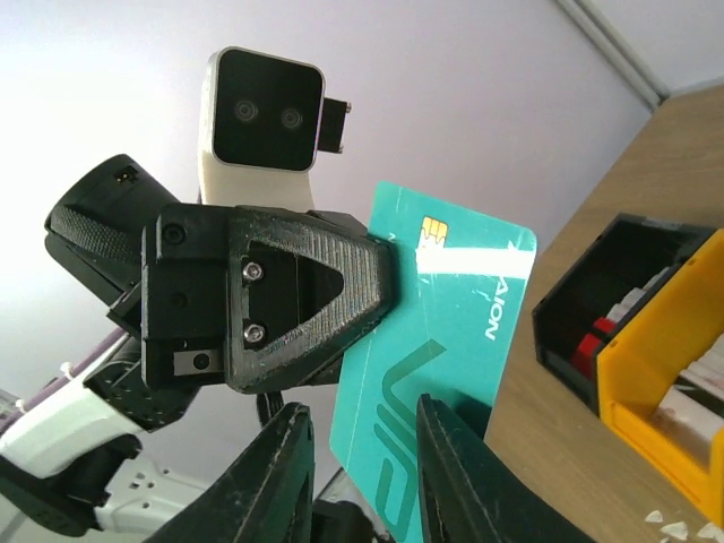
What's the move from fingertips to the teal chip card at pixel (454, 375), per gripper axis?
1.9 cm right, 1.0 cm up, 0.4 cm forward

What's the move from fingertips to the metallic gold chip at pixel (433, 231), per gripper axis?
1.5 cm right, 3.7 cm up, 2.0 cm forward

